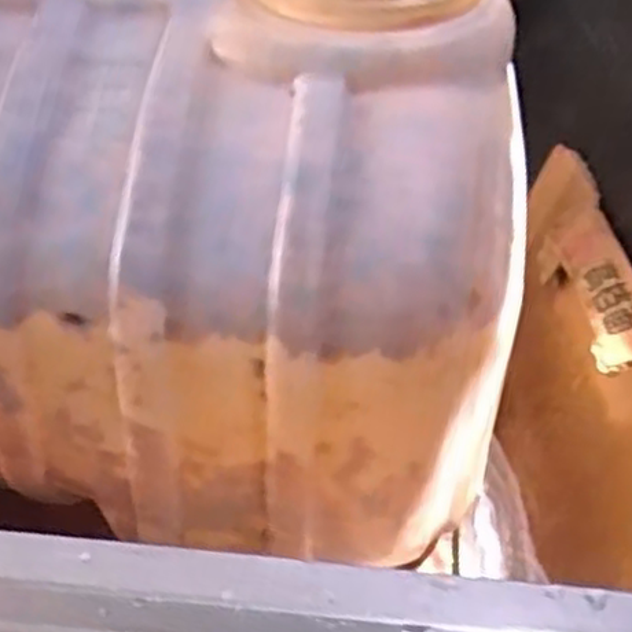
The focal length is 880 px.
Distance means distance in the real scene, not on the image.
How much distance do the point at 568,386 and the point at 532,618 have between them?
0.84 meters

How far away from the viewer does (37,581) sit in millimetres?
442

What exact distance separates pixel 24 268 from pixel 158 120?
192 mm

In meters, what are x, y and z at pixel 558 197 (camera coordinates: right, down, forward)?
(0.394, -0.195, 1.491)

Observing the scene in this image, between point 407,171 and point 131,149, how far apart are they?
258 millimetres

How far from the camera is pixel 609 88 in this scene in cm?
149.4

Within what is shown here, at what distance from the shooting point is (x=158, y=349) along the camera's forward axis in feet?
2.71

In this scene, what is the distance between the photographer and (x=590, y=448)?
1.20m

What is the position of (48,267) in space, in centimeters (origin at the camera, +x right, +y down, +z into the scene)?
(-25.2, -4.6, 80.8)

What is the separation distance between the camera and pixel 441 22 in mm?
902

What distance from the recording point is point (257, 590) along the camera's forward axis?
45.0cm

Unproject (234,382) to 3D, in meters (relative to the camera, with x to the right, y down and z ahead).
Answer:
(-0.079, 0.064, 0.841)

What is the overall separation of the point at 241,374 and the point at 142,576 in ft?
1.29

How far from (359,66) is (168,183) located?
220mm

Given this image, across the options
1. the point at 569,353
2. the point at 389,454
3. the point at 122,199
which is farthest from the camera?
the point at 569,353

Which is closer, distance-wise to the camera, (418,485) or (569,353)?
(418,485)

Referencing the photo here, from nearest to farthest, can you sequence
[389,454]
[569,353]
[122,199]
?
[122,199] < [389,454] < [569,353]

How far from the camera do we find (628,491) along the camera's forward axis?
1.10 m

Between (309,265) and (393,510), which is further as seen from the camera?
(393,510)

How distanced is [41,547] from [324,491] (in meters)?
0.48

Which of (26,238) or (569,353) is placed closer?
(26,238)

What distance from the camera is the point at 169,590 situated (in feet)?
1.47

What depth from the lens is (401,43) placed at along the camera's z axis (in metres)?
0.87
